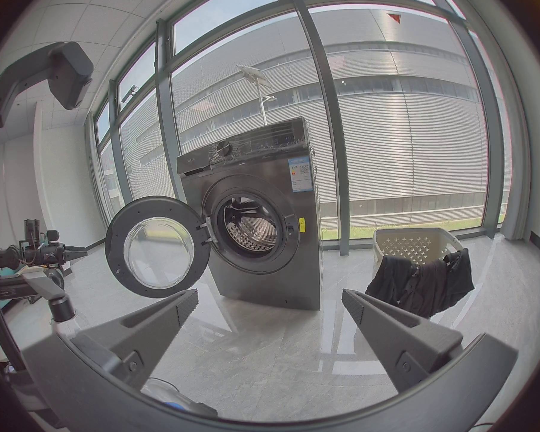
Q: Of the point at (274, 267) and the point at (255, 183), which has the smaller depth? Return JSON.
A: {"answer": "point at (255, 183)"}
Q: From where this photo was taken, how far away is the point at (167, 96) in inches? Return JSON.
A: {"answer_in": 46.0}
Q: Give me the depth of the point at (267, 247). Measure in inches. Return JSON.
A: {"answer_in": 30.5}
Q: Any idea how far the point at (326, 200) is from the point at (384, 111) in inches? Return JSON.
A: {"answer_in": 30.4}
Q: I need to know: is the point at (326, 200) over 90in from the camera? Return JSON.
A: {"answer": false}
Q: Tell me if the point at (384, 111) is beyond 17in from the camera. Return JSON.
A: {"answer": true}
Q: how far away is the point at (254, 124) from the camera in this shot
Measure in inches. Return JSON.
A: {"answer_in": 43.0}
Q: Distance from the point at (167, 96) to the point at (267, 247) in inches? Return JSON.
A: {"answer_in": 70.9}
